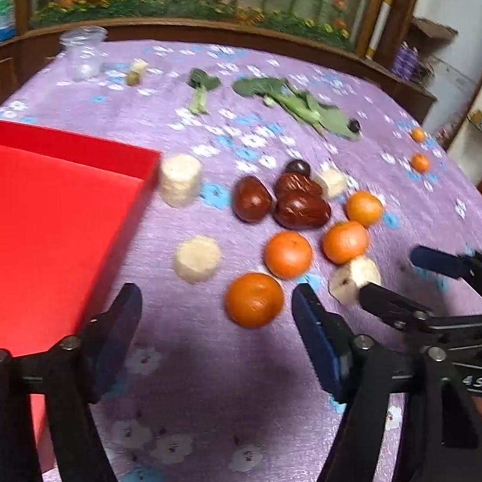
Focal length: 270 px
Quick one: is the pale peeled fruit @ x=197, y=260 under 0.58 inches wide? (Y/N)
N
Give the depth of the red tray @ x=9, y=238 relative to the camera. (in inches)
Somewhere near 6.4 inches.
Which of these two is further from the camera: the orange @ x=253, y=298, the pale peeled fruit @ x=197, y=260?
I think the pale peeled fruit.
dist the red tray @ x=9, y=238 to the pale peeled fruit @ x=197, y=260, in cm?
14.7 centimetres or so.
